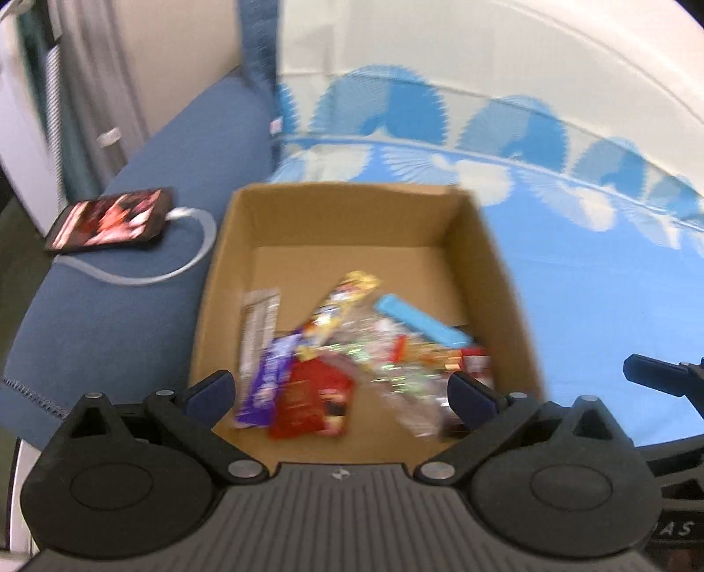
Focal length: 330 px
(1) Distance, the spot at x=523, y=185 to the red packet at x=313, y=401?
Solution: 23.3 in.
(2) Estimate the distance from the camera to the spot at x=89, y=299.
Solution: 8.9 in.
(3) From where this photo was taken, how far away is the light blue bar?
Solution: 13.7 in.
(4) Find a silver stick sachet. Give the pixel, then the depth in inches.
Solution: x=258, y=326, 14.1 in
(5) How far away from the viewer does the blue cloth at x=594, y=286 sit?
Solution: 17.4 in.
